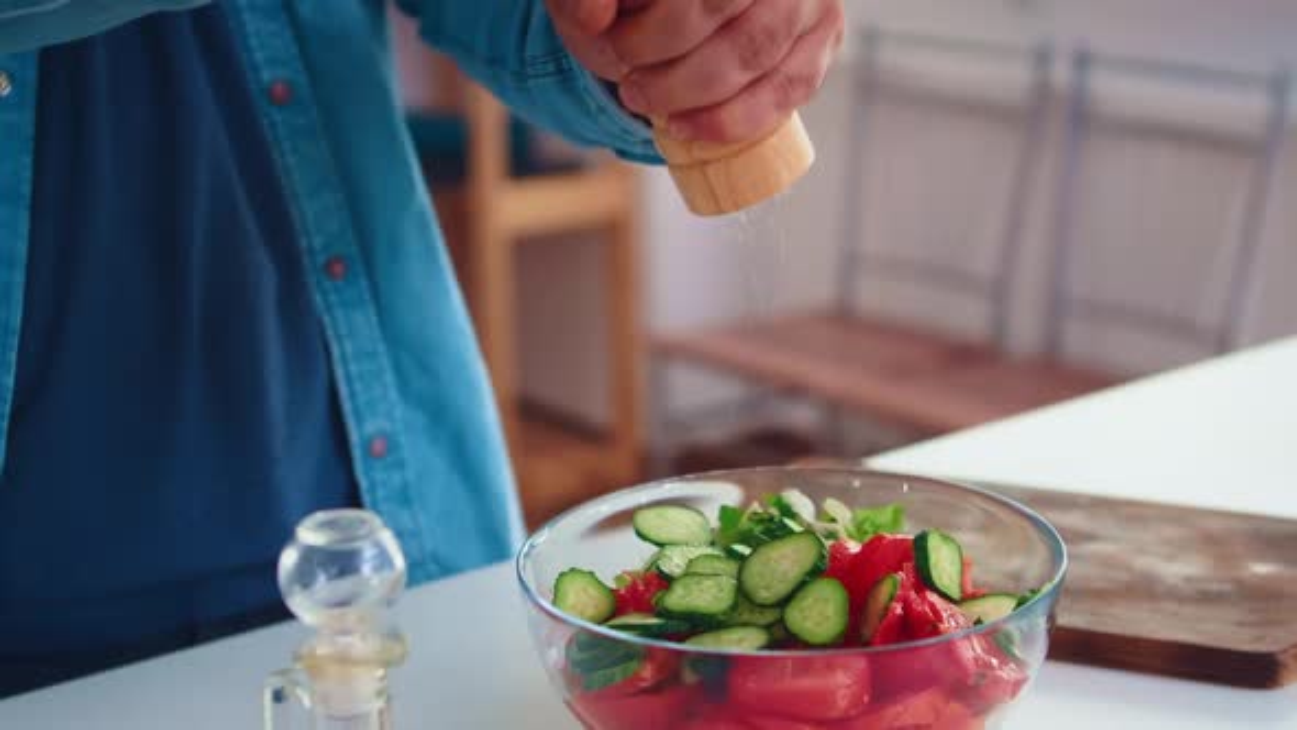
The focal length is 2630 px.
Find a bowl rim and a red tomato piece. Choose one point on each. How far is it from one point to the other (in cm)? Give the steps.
Bowl rim: at (827, 651), depth ≈ 102.7 cm
Red tomato piece: at (801, 687), depth ≈ 102.7 cm
Difference in the image plane ≈ 1.7 cm
Depth difference = 102.7 - 102.7 = 0.0 cm
Distance = √(difference in the image plane² + depth difference²) = √(1.7² + 0.0²) = 1.7 cm
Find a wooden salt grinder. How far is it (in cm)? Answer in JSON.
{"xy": [737, 168], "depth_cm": 116.4}
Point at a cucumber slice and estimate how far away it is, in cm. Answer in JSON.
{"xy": [647, 625], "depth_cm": 108.6}
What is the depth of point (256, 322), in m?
1.383
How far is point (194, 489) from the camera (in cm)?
137.9
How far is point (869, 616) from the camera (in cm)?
108.3
